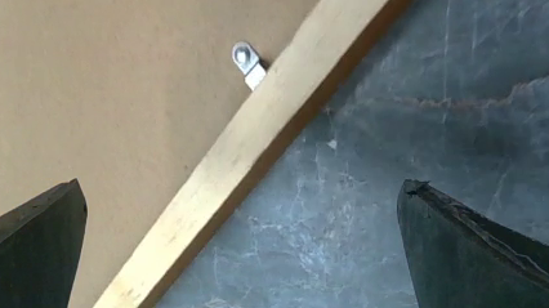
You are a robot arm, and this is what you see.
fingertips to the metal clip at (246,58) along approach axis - 5 centimetres
